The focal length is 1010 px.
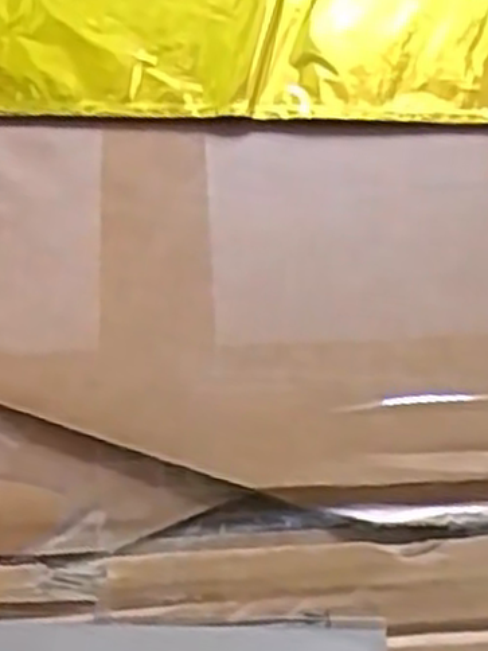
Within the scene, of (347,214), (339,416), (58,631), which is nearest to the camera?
(58,631)

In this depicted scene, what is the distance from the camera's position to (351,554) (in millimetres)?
337

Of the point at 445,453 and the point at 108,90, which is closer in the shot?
the point at 445,453

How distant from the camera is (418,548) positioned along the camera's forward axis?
339 mm

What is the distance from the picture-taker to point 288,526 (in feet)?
1.118

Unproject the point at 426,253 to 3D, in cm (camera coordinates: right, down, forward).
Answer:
(7.1, -2.8, 38.8)

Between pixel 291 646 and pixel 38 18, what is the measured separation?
0.278 meters

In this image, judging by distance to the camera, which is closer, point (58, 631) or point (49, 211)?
point (58, 631)

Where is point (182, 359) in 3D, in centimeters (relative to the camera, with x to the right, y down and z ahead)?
(-2.2, 1.2, 36.1)

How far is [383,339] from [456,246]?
0.053 metres

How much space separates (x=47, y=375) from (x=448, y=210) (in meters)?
0.168

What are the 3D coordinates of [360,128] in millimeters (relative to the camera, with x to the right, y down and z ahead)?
(49, -82, 413)

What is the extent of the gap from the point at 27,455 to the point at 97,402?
0.029 metres

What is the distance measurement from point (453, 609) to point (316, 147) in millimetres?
184

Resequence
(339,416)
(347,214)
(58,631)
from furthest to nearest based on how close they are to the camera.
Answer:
(347,214), (339,416), (58,631)

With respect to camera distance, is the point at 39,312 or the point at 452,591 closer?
the point at 452,591

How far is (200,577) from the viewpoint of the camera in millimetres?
331

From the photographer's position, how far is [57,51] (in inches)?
16.68

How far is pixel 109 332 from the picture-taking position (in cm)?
36.5

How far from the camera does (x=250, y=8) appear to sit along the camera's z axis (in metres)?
0.437

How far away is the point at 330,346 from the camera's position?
14.47 inches

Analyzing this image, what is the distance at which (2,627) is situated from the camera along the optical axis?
1.055 feet

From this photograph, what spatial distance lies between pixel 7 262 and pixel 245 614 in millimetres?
153
